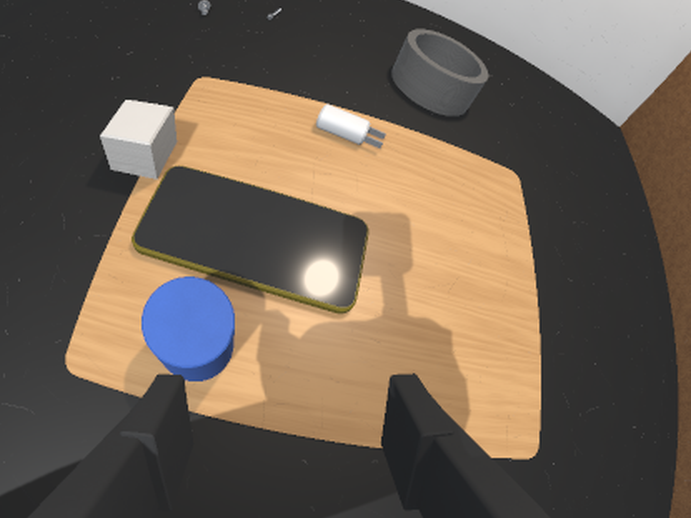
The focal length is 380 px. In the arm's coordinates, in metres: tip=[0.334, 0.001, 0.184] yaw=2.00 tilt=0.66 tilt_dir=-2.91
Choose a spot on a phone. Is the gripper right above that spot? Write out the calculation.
Phone: at (255, 239)
Spot straight below the gripper: (260, 423)
Gap right in the picture ≈ -0.005 m
Gap up in the picture ≈ 0.111 m
Picture right, in the arm's axes = (cos(yaw), sin(yaw)) = (cos(2.00), sin(2.00)) = (-0.416, 0.909)
Picture up, in the arm's axes = (-sin(yaw), cos(yaw)) = (-0.909, -0.416)
Move = gap right * picture right + gap up * picture up = -0.005 * (-0.416, 0.909) + 0.111 * (-0.909, -0.416) = (-0.099, -0.051) m
New position = tip + move = (0.334, 0.001) + (-0.099, -0.051) = (0.235, -0.050) m
Distance to move = sqrt((-0.099)^2 + (-0.051)^2) = 0.111 m
Lined up (within 0.02 m)? 0.111 >= 0.02, so no
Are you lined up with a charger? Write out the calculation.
Charger: at (348, 125)
Spot straight below the gripper: (260, 423)
Gap right in the picture ≈ 0.064 m
Gap up in the picture ≈ 0.218 m
Picture right, in the arm's axes = (cos(yaw), sin(yaw)) = (cos(2.00), sin(2.00)) = (-0.416, 0.909)
Picture up, in the arm's axes = (-sin(yaw), cos(yaw)) = (-0.909, -0.416)
Move = gap right * picture right + gap up * picture up = 0.064 * (-0.416, 0.909) + 0.218 * (-0.909, -0.416) = (-0.225, -0.033) m
New position = tip + move = (0.334, 0.001) + (-0.225, -0.033) = (0.109, -0.032) m
Distance to move = sqrt((-0.225)^2 + (-0.033)^2) = 0.227 m
Lined up (within 0.02 m)? 0.227 >= 0.02, so no
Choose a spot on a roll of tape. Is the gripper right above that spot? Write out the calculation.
Roll of tape: at (433, 79)
Spot straight below the gripper: (260, 423)
Gap right in the picture ≈ 0.152 m
Gap up in the picture ≈ 0.290 m
Picture right, in the arm's axes = (cos(yaw), sin(yaw)) = (cos(2.00), sin(2.00)) = (-0.416, 0.909)
Picture up, in the arm's axes = (-sin(yaw), cos(yaw)) = (-0.909, -0.416)
Move = gap right * picture right + gap up * picture up = 0.152 * (-0.416, 0.909) + 0.290 * (-0.909, -0.416) = (-0.327, 0.018) m
New position = tip + move = (0.334, 0.001) + (-0.327, 0.018) = (0.007, 0.019) m
Distance to move = sqrt((-0.327)^2 + 0.018^2) = 0.327 m
Lined up (within 0.02 m)? 0.327 >= 0.02, so no
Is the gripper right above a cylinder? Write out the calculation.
Cylinder: at (190, 327)
Spot straight below the gripper: (260, 423)
Gap right in the picture ≈ -0.036 m
Gap up in the picture ≈ 0.041 m
Picture right, in the arm's axes = (cos(yaw), sin(yaw)) = (cos(2.00), sin(2.00)) = (-0.416, 0.909)
Picture up, in the arm's axes = (-sin(yaw), cos(yaw)) = (-0.909, -0.416)
Move = gap right * picture right + gap up * picture up = -0.036 * (-0.416, 0.909) + 0.041 * (-0.909, -0.416) = (-0.022, -0.050) m
New position = tip + move = (0.334, 0.001) + (-0.022, -0.050) = (0.312, -0.049) m
Distance to move = sqrt((-0.022)^2 + (-0.050)^2) = 0.055 m
Lined up (within 0.02 m)? 0.055 >= 0.02, so no
